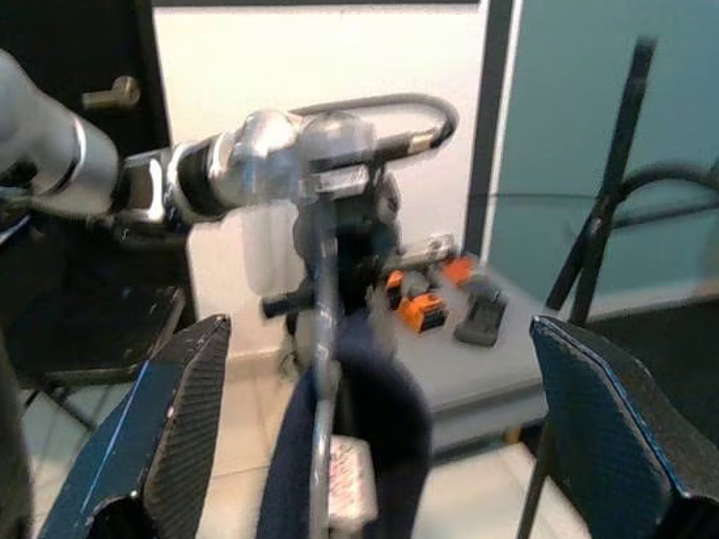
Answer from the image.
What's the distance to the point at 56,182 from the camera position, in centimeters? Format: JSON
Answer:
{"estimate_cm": 35.1}
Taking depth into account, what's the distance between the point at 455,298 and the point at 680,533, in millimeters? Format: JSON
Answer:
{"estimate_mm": 1128}
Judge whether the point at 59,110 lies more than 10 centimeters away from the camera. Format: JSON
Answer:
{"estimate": true}
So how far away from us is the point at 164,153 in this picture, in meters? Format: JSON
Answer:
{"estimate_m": 0.427}
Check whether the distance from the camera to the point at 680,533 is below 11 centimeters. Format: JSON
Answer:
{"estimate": true}
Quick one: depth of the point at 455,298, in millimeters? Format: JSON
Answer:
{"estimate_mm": 1184}
